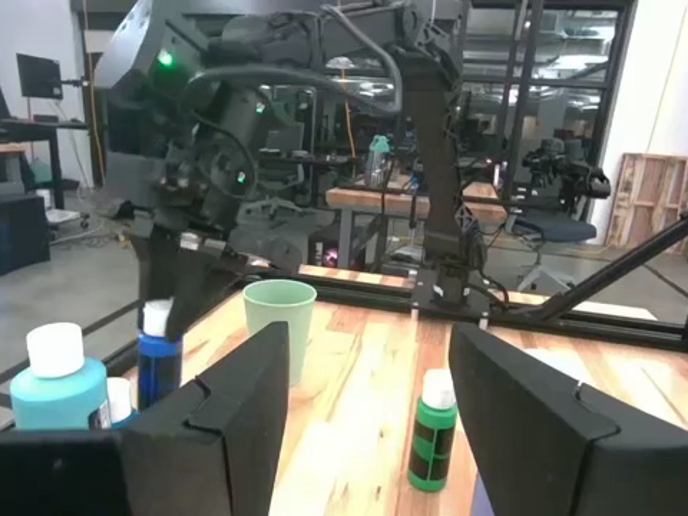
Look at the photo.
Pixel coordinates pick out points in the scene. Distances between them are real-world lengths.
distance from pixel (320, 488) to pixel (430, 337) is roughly 33.7 cm
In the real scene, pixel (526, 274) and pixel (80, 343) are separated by 312.6 cm, point to point.
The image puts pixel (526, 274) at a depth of 308.2 cm.
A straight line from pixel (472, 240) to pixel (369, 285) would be 20.9 cm long.
